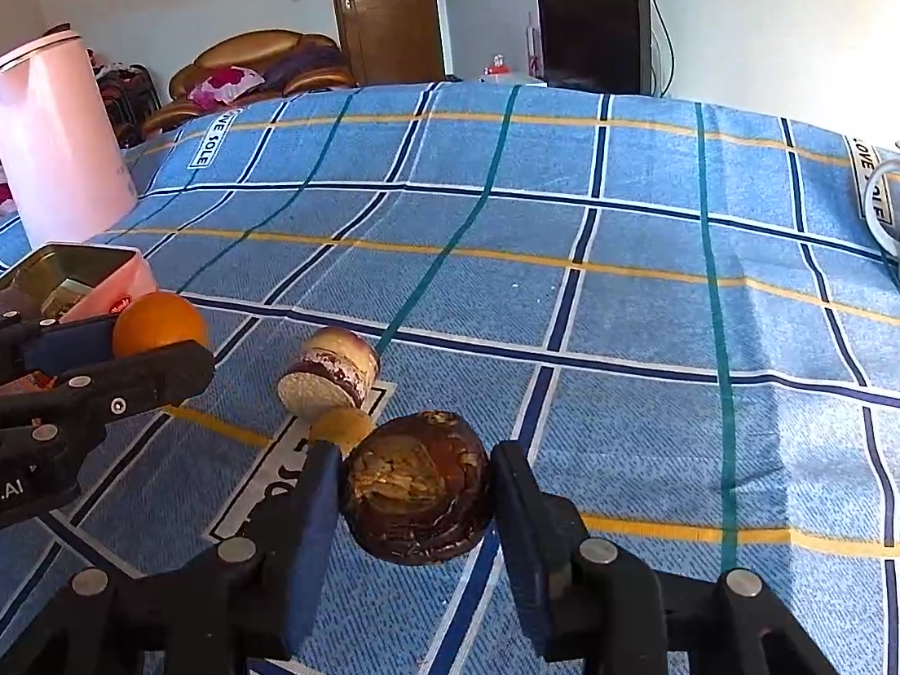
Set the gripper width for the dark brown fruit located at (416, 483): how wide is it (mm)? 33 millimetres or so.
The small orange located at (154, 320) and the dark brown fruit located at (416, 483): distance (mm)? Just about 106 millimetres.
